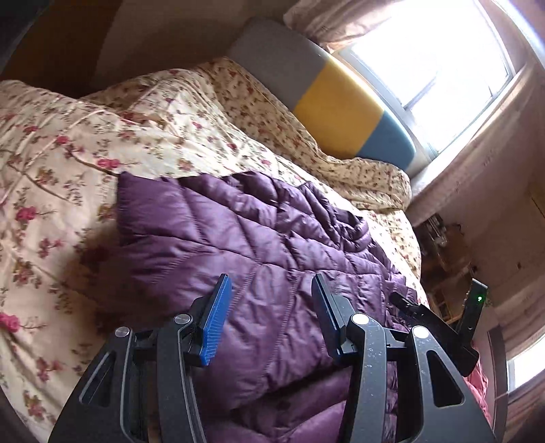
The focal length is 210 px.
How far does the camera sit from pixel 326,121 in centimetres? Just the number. 82.0
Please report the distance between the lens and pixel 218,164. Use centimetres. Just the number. 32.2
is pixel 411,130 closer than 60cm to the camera No.
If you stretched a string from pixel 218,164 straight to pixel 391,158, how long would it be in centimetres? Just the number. 103.1
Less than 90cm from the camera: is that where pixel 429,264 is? No.
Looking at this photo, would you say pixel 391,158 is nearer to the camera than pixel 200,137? No.
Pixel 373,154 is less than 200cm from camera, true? Yes.
